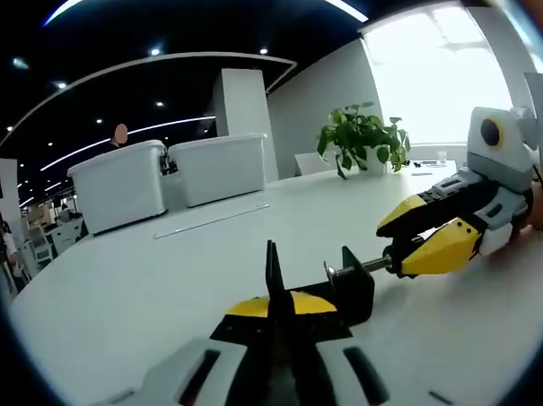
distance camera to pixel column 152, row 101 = 3.0 meters
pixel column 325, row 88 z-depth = 2.6 meters
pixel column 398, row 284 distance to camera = 0.1 meters
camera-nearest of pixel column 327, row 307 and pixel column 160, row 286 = pixel column 327, row 307
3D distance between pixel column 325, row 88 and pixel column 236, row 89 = 1.5 meters
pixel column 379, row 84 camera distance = 1.8 meters
